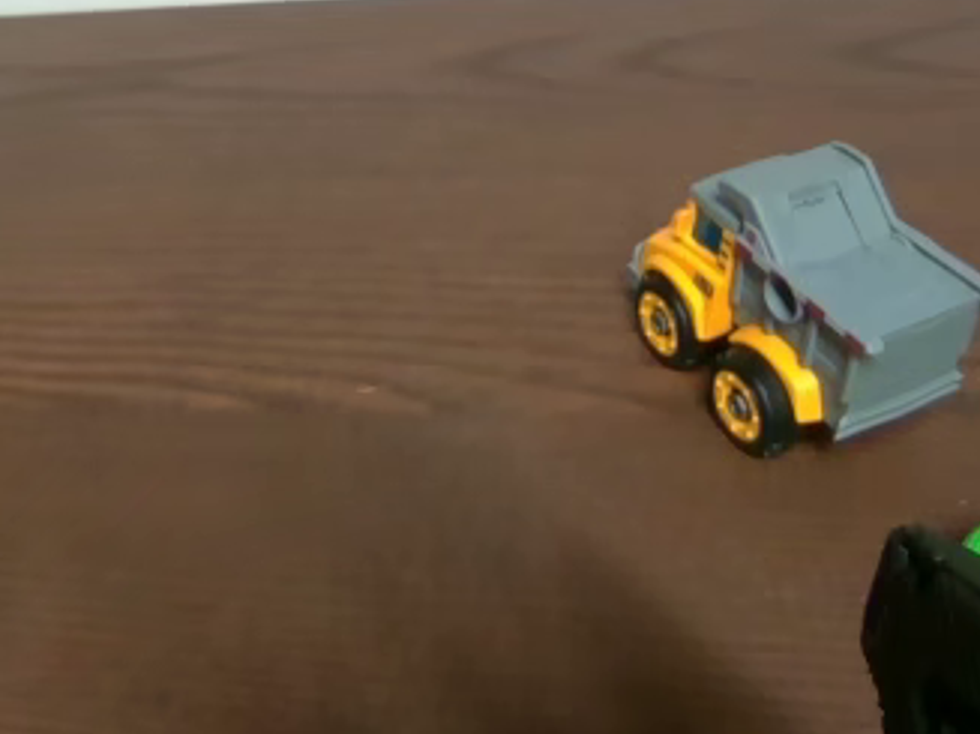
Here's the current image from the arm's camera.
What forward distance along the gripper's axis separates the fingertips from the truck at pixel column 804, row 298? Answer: 161 mm forward.
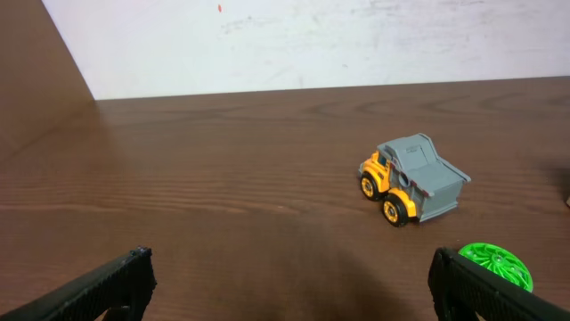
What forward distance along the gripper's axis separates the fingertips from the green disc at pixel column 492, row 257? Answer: 105 mm forward.
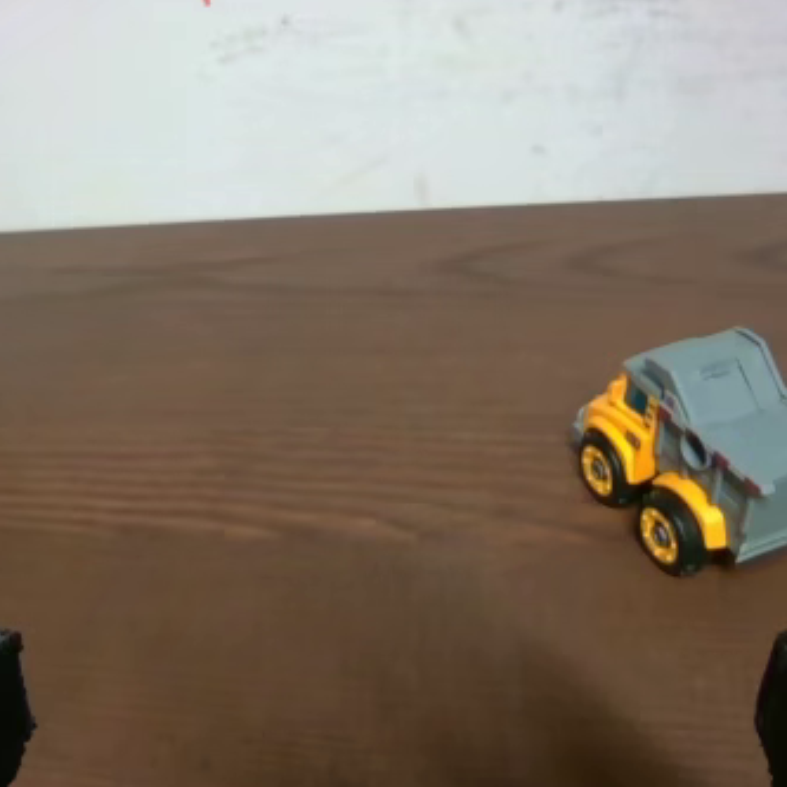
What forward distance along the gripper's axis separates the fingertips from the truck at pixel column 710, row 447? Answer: 161 mm forward.
